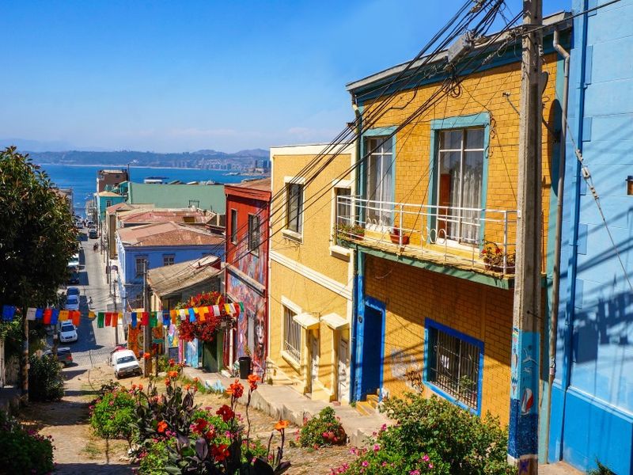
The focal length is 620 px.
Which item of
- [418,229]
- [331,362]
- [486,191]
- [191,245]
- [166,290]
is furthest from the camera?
[191,245]

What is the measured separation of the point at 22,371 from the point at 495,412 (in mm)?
12814

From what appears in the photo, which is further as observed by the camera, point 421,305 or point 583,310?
point 421,305

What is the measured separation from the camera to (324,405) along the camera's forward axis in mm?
15328

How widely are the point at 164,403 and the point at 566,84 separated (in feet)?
28.5

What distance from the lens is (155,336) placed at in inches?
1524

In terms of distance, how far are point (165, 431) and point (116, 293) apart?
52889 millimetres

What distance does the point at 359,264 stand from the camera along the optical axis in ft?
47.9

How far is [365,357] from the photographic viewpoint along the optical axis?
1470 cm

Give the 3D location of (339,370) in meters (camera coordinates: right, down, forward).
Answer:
(0.59, 3.47, 16.25)

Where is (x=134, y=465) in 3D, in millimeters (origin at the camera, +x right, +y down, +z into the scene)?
(-3323, 4145, 11297)

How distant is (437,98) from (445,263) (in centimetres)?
327

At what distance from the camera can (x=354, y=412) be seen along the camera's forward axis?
1436 centimetres

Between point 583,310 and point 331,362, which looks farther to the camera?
point 331,362

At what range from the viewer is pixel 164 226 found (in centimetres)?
4691

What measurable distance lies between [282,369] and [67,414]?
6.59m

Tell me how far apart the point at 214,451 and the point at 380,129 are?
8605 millimetres

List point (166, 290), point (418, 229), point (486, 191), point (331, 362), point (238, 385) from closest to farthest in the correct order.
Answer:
point (238, 385)
point (486, 191)
point (418, 229)
point (331, 362)
point (166, 290)

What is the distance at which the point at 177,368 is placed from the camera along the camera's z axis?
24391 mm

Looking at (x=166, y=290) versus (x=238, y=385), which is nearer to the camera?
(x=238, y=385)

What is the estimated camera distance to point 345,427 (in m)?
12.8

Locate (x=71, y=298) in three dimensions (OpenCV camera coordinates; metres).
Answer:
(-22.03, 5.45, 55.78)

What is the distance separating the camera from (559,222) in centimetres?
880
